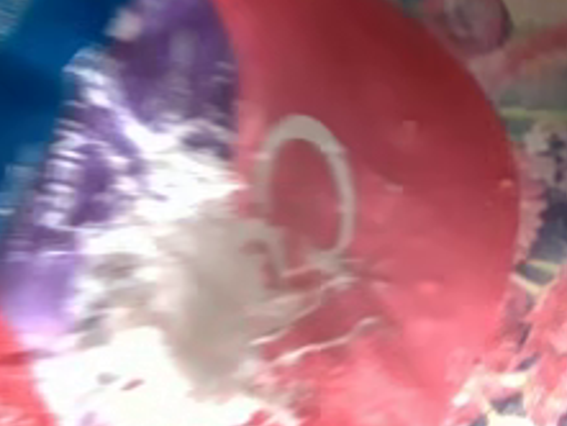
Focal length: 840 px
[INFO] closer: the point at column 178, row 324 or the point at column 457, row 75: point at column 457, row 75
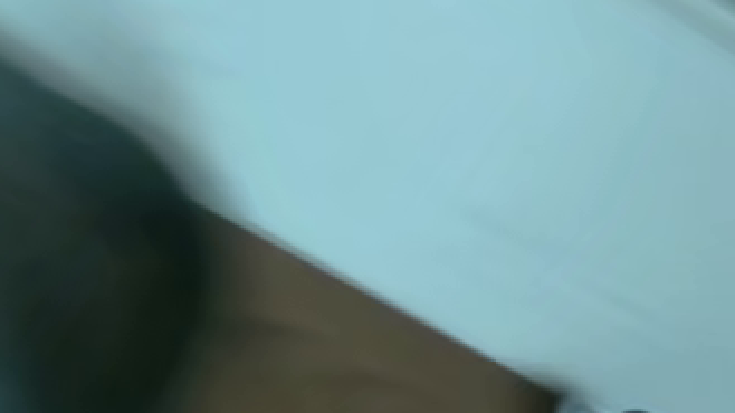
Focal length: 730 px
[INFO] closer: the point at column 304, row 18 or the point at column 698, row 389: point at column 304, row 18
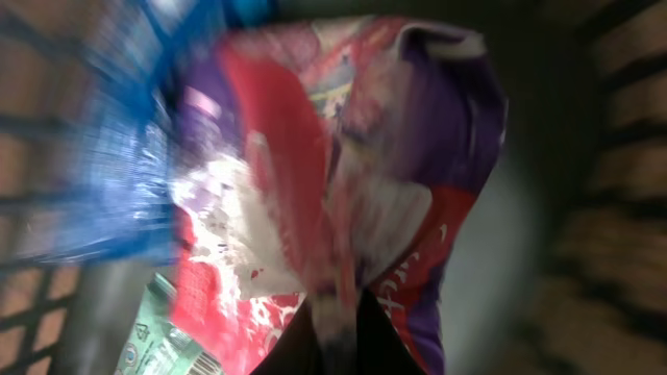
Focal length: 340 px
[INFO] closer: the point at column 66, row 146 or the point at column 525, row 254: point at column 66, row 146
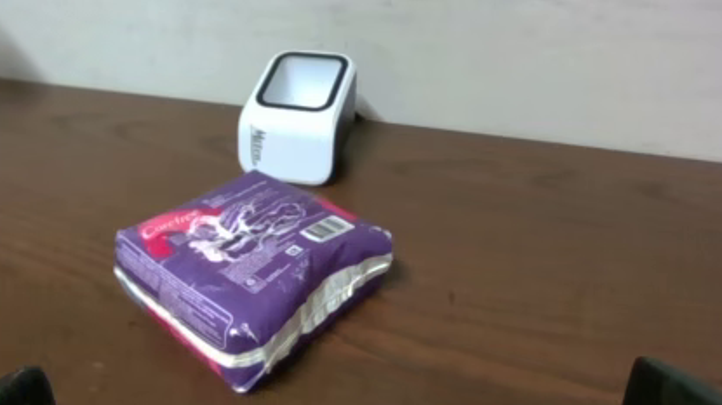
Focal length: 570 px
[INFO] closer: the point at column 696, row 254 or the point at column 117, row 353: point at column 117, row 353
